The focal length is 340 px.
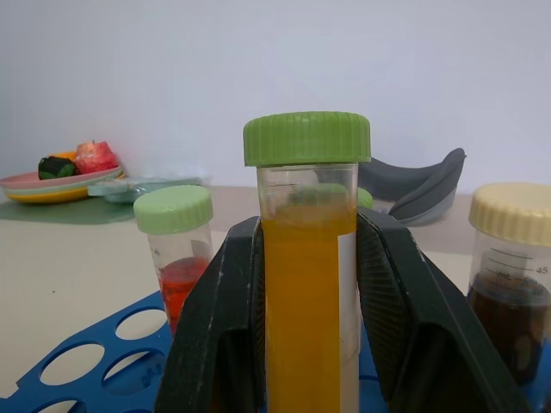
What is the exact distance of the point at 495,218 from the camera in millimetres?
118

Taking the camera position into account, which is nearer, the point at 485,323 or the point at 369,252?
the point at 369,252

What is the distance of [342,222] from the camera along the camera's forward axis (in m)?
0.083

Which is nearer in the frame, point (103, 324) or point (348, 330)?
point (348, 330)

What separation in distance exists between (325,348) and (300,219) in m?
0.034

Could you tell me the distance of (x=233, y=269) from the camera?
0.068m

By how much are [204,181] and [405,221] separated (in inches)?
14.96

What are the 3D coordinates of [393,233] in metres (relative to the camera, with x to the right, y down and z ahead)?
(0.027, 0.006, 0.075)

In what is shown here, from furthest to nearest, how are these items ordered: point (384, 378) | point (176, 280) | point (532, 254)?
point (176, 280) → point (532, 254) → point (384, 378)

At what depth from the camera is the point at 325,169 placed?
3.18 inches

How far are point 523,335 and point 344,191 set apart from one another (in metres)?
0.107

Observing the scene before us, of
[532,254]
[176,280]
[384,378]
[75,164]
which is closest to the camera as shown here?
[384,378]

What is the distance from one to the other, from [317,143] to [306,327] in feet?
0.150

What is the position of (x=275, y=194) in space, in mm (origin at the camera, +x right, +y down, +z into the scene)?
(1, -3, 85)

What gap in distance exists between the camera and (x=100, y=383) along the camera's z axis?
0.140 meters

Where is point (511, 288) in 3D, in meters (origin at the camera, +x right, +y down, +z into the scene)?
(0.091, 0.031, 0.127)

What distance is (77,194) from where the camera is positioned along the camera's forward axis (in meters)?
0.595

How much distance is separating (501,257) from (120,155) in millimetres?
701

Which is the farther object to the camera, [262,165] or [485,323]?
[485,323]

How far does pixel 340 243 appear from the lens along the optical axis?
0.084 meters

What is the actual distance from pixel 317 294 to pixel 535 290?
3.77 inches

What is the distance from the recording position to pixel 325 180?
0.266ft

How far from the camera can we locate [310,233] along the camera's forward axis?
8.2 cm
